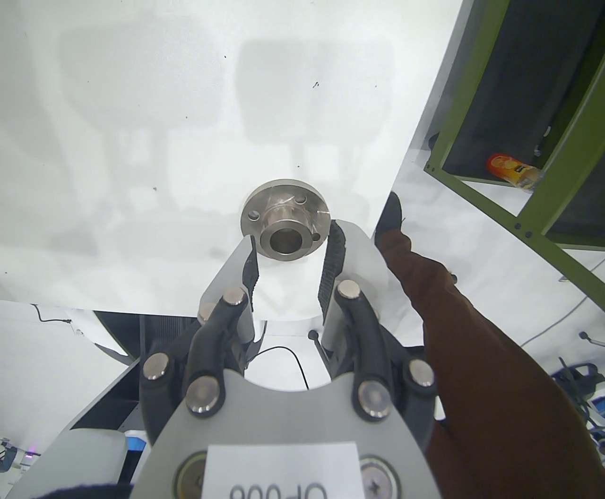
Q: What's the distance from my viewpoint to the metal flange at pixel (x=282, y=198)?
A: 5.2 in
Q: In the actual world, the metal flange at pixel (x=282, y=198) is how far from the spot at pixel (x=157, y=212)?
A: 3.2 in
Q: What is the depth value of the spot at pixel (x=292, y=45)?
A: 3.7 in
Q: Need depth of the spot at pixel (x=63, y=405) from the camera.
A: 65.9 in
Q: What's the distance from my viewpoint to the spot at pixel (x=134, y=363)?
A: 27.2 in
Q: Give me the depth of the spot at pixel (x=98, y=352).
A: 52.4 in
